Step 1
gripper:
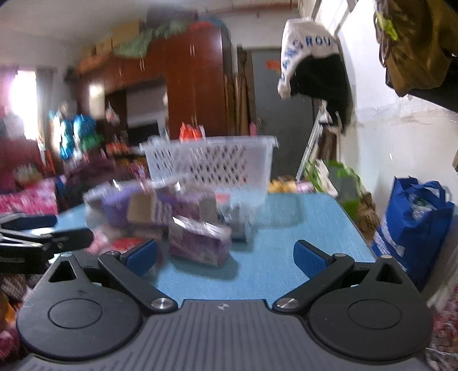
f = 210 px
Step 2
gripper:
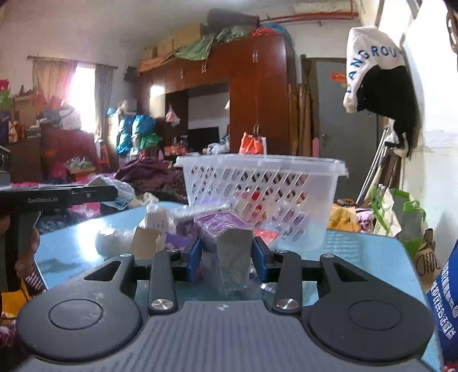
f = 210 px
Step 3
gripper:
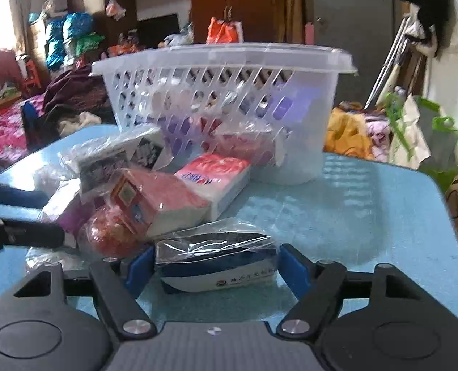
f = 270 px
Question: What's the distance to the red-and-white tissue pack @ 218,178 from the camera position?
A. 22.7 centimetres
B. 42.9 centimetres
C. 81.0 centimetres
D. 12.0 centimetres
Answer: A

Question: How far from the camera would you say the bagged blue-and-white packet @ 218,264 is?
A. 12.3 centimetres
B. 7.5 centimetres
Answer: A

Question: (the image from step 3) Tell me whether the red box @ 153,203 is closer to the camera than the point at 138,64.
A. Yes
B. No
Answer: A

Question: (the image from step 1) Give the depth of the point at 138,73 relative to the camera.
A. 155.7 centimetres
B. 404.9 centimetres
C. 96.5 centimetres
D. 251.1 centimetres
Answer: D

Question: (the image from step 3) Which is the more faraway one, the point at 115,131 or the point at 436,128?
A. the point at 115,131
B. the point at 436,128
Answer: B

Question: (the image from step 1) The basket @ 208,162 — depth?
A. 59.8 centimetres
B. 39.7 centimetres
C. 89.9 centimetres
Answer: B

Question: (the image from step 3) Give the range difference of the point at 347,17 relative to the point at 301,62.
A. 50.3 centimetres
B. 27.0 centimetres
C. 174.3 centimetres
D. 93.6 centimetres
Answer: C

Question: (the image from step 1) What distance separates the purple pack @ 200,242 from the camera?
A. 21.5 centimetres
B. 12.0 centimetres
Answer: A

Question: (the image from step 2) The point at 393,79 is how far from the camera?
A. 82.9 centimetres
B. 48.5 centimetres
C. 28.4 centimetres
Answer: A

